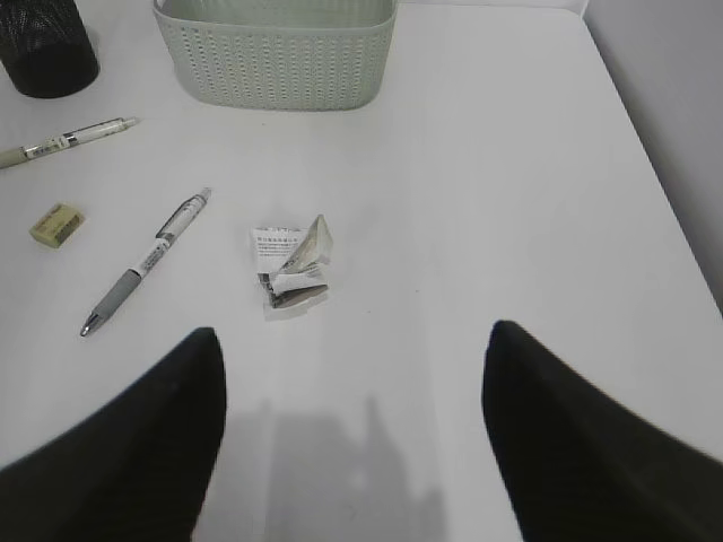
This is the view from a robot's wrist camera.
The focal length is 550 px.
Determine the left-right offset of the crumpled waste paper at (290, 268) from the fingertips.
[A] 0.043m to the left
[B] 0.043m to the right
[A] 0.043m to the left
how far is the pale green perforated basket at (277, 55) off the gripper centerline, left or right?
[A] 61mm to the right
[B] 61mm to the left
[B] 61mm to the left
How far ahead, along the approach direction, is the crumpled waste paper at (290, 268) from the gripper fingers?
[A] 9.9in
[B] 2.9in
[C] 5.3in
[A] 9.9in
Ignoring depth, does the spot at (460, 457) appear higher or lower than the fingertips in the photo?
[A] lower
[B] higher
[A] lower
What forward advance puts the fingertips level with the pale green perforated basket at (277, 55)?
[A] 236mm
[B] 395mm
[B] 395mm
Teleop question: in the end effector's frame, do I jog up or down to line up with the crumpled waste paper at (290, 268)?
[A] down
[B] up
[A] down
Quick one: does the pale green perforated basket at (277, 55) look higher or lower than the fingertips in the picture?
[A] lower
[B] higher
[B] higher
